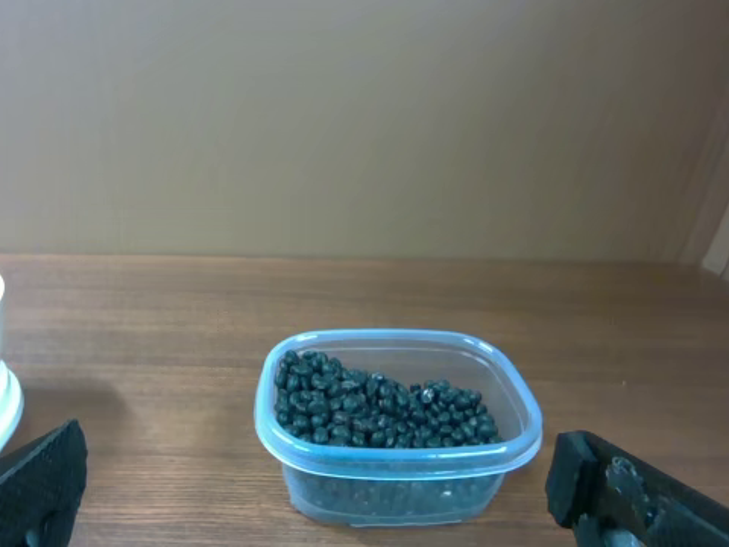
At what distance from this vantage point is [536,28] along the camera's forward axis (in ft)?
1.79

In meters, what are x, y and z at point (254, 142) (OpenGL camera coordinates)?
(-0.128, 0.153, -0.564)

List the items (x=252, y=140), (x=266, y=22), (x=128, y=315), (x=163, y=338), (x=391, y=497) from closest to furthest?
(x=391, y=497) < (x=163, y=338) < (x=128, y=315) < (x=266, y=22) < (x=252, y=140)

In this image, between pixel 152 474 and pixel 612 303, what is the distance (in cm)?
50.4

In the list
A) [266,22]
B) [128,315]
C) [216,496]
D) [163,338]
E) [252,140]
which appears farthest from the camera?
[252,140]

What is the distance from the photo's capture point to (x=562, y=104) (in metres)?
0.59

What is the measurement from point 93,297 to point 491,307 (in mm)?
428

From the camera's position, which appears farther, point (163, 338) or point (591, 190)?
point (591, 190)

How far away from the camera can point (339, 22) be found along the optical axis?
52.0cm

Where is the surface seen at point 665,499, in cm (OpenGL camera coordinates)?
(4.1, -3.1, -7.1)

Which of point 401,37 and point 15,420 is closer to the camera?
point 15,420

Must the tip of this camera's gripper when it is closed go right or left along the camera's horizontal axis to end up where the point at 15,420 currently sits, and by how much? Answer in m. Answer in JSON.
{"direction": "left", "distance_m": 0.232}

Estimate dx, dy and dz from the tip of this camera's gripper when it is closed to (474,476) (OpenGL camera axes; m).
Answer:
(0.063, -0.067, -0.157)

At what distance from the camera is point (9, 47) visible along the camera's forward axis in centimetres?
49.2

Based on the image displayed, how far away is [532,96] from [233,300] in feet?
1.34

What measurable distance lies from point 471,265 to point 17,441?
0.51 meters

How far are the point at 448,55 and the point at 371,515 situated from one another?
47.1 centimetres

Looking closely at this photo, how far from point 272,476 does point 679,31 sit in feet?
2.04

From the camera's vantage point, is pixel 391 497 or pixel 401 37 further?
pixel 401 37

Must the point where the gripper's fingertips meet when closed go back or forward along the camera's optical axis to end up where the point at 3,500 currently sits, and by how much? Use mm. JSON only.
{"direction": "back", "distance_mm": 27}

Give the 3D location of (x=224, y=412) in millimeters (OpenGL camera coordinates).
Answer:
(-106, -105, -365)

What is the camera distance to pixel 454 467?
0.25 m

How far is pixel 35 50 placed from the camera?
0.50m

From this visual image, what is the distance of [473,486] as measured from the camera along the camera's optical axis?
274 millimetres

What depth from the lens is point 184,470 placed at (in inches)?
12.36

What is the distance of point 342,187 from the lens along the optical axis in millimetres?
600

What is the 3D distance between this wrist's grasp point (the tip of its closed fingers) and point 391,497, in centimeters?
19.7
